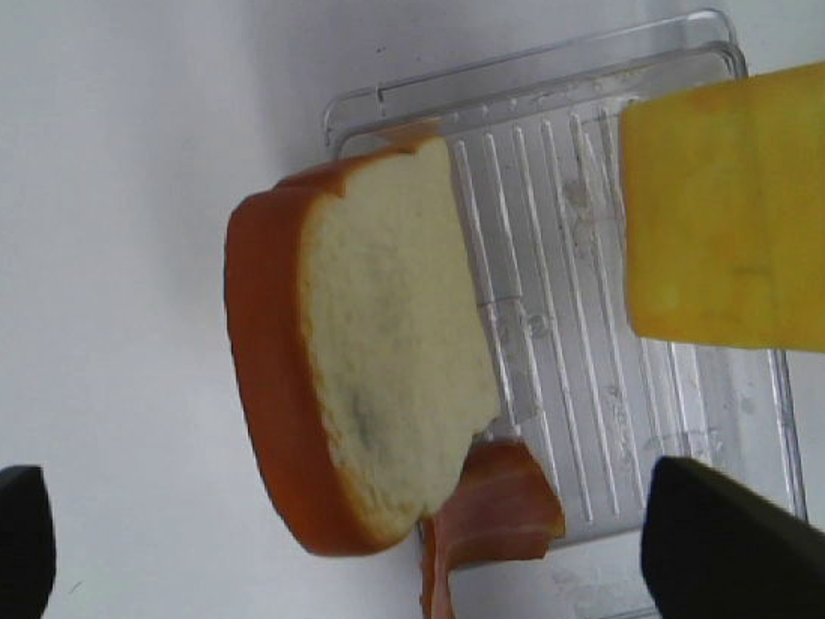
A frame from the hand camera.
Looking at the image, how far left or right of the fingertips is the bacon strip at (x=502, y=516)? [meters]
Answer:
right 0.064
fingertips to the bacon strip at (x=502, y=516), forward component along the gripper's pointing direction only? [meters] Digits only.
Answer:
0.145
